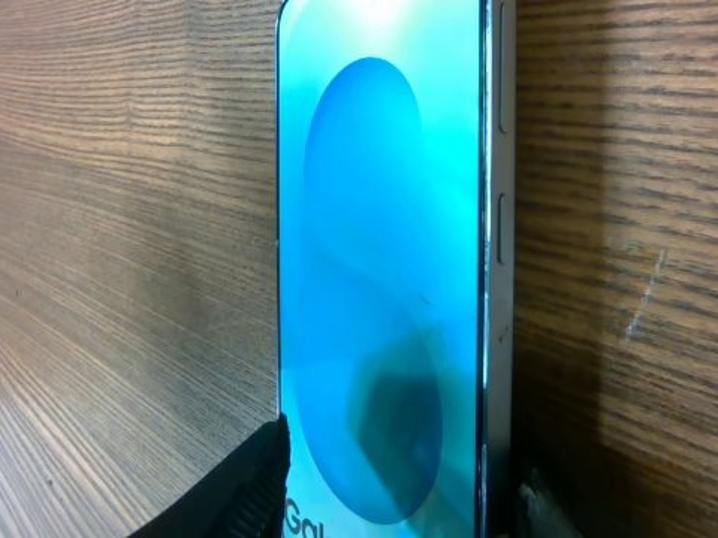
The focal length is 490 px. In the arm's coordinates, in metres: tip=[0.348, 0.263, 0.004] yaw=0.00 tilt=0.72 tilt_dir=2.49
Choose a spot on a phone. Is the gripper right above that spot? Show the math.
Phone: pixel (395, 66)
Spot straight below the gripper: (392, 445)
Error right in the picture ≈ 0.003 m
Error up in the picture ≈ 0.072 m
Picture right, in the arm's axes = (cos(yaw), sin(yaw)) = (cos(0.00), sin(0.00)) = (1.000, 0.000)
Picture up, in the arm's axes = (-sin(yaw), cos(yaw)) = (0.000, 1.000)
Move = error right × picture right + error up × picture up = 0.003 × (1.000, 0.000) + 0.072 × (0.000, 1.000) = (0.003, 0.072) m
Target = tip + move = (0.348, 0.263) + (0.003, 0.072) = (0.351, 0.335) m
Length of the move = √(0.003² + 0.072²) = 0.072 m
Lined up (within 0.02 m)? 0.072 ≥ 0.02, so no
